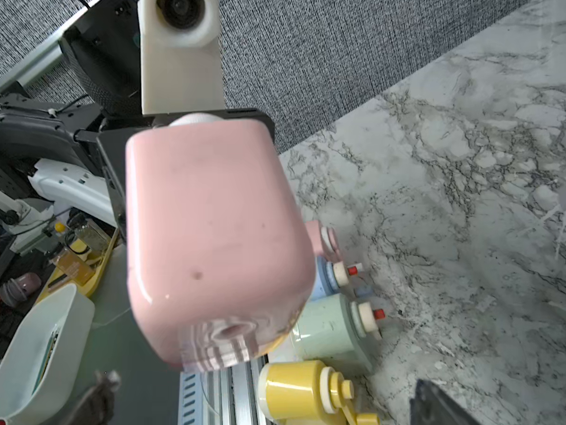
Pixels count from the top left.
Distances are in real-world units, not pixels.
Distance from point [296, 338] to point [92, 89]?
267mm

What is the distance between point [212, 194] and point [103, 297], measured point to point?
734mm

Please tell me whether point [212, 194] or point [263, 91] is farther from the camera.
Point [263, 91]

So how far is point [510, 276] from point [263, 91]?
557mm

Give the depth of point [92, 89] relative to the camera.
228mm

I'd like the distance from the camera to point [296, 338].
311mm

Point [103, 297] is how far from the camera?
684mm

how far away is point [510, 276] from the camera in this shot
347mm

